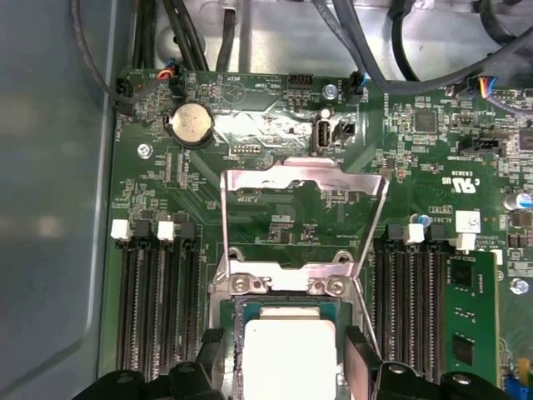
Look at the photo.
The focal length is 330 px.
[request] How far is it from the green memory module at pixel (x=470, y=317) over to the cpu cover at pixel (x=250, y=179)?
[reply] 119 mm
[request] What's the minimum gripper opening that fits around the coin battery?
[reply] 22 mm
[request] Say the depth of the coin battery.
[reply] 164 mm
